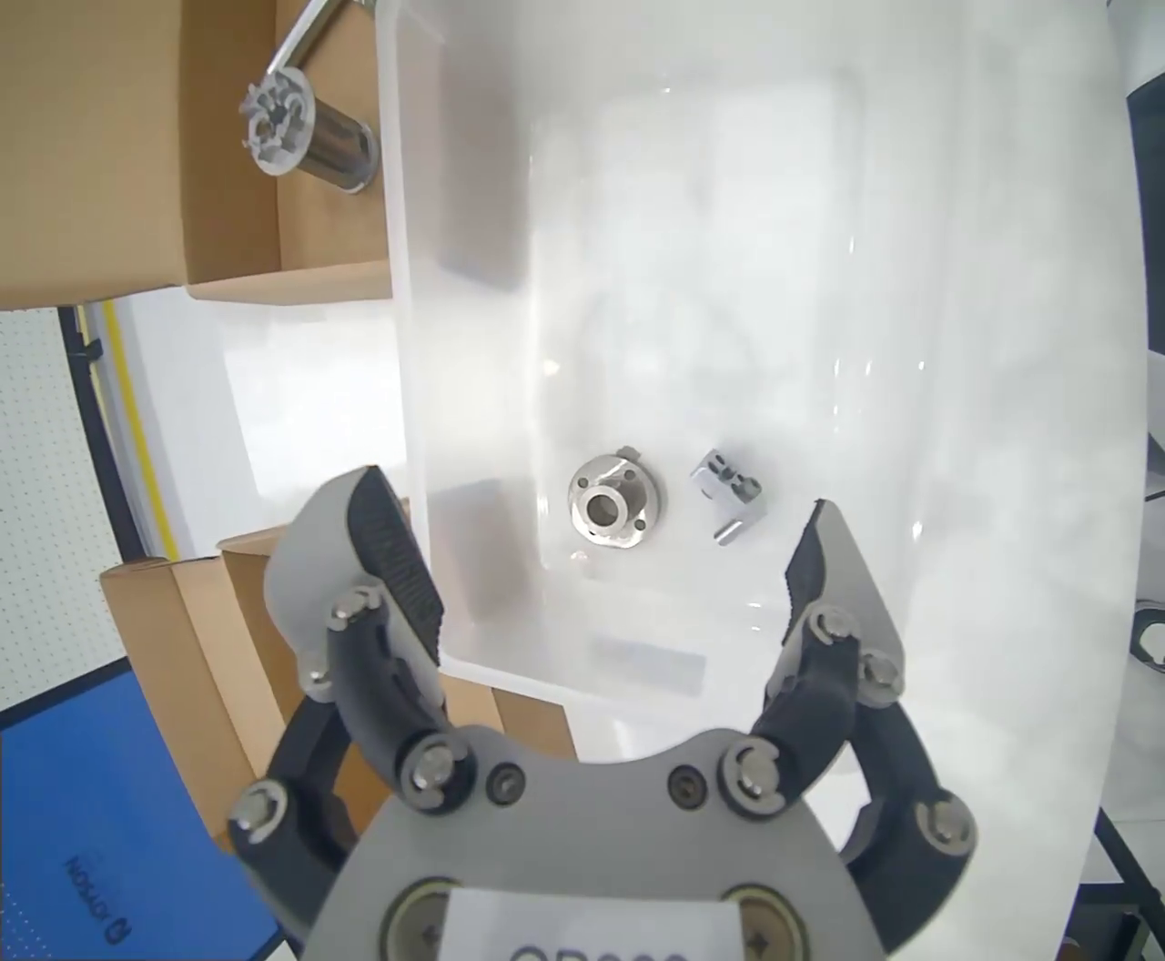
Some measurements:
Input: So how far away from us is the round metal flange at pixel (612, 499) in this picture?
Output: About 0.247 m.
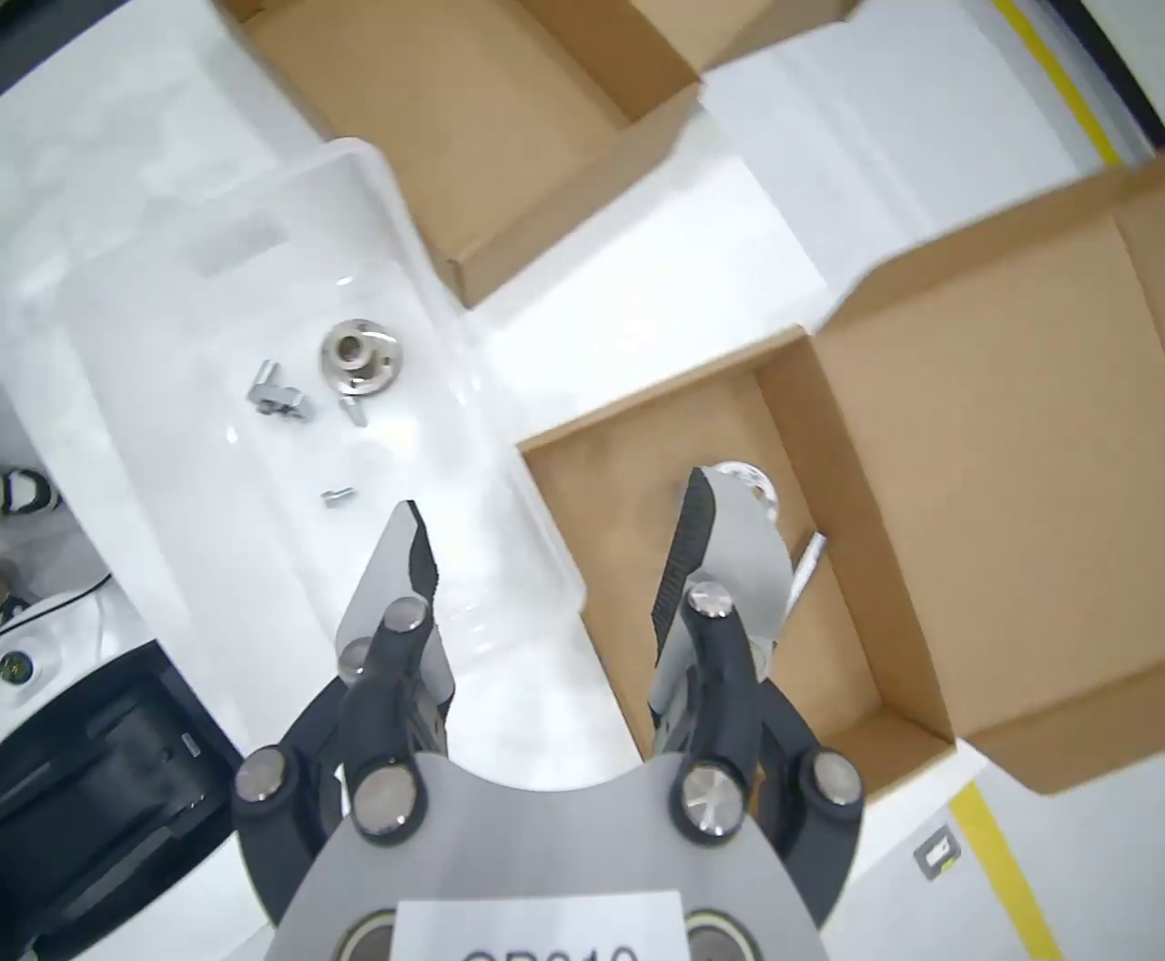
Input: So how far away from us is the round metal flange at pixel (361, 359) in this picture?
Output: About 0.311 m.
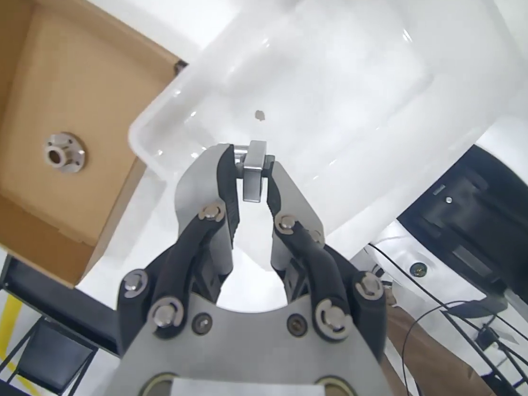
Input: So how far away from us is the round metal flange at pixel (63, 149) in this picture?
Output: About 0.291 m.
